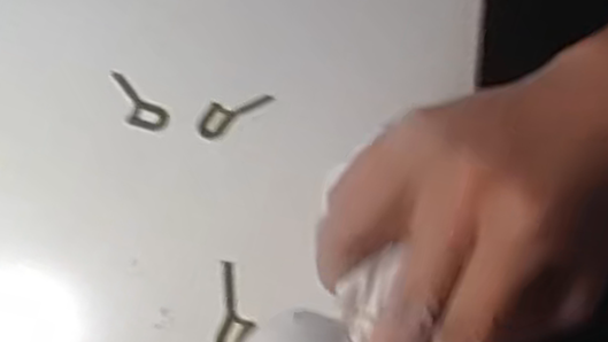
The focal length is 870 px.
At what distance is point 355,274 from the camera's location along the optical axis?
0.939 ft

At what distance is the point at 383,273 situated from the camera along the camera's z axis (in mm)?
282

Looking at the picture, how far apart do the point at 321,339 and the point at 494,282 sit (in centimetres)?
5.7

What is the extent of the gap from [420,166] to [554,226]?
1.80 inches

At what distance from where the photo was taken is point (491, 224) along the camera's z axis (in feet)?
0.856

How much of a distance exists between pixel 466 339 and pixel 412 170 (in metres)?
0.055

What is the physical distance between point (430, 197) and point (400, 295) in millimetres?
31

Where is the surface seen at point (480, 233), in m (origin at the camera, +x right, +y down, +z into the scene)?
(0.054, 0.019, 0.261)

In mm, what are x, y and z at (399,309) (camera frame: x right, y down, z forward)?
(29, 43, 264)

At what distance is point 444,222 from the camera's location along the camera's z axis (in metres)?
0.262

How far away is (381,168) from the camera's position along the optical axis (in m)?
0.280

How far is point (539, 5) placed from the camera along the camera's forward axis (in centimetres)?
114.2

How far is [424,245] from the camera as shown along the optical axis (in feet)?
0.865

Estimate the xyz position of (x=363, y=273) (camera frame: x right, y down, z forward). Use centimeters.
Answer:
(2.0, 3.4, 28.5)

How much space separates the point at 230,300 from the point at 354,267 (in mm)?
111

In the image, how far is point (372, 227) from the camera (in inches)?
10.74

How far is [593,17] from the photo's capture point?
1134mm
